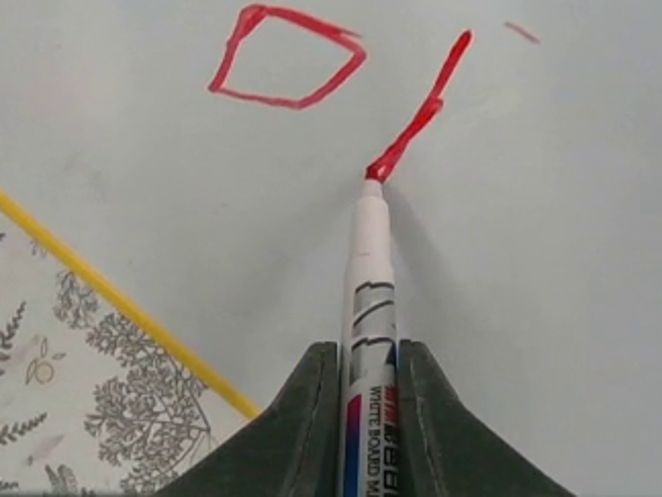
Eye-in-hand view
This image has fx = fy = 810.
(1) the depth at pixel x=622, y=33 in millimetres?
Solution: 148
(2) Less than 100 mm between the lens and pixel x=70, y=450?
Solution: no
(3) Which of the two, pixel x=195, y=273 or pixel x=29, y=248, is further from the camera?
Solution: pixel x=29, y=248
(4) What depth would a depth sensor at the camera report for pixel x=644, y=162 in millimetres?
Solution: 158
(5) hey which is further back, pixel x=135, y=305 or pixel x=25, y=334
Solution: pixel x=25, y=334
